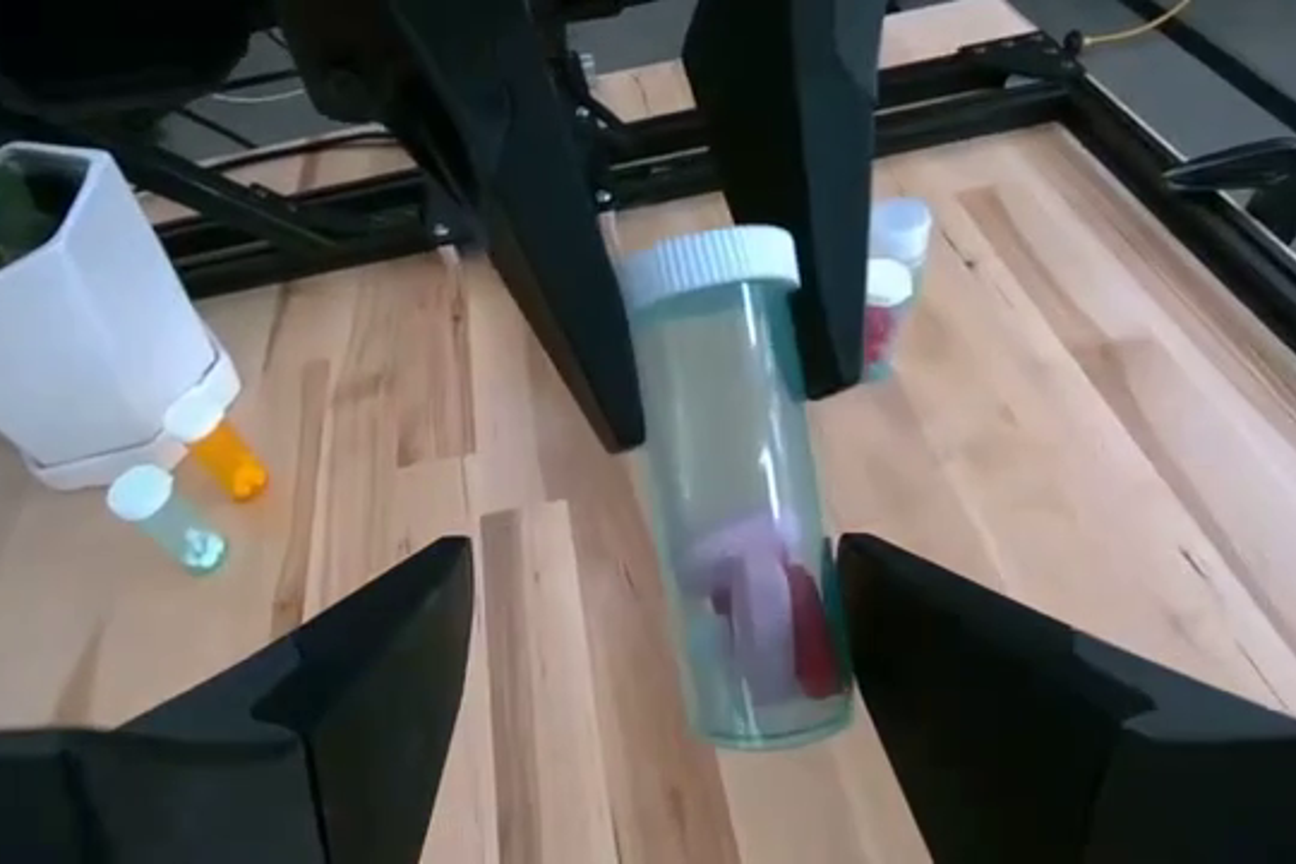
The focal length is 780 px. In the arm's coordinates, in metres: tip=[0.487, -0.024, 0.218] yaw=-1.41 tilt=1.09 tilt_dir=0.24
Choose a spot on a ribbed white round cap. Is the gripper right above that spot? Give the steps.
Ribbed white round cap: at (898, 217)
Spot straight below the gripper: (667, 563)
Error right in the picture: about 0.121 m
Error up in the picture: about 0.273 m
Picture right, in the arm's axes = (cos(yaw), sin(yaw)) = (cos(-1.41), sin(-1.41)) = (0.160, -0.987)
Picture up, in the arm's axes = (-sin(yaw), cos(yaw)) = (0.987, 0.160)
Move = error right * picture right + error up * picture up = 0.121 * (0.160, -0.987) + 0.273 * (0.987, 0.160) = (0.289, -0.076) m
Target = tip + move = (0.487, -0.024) + (0.289, -0.076) = (0.776, -0.100) m
Length of the move = sqrt(0.289^2 + (-0.076)^2) = 0.299 m
Lined up (within 0.02 m)? 0.299 >= 0.02, so no
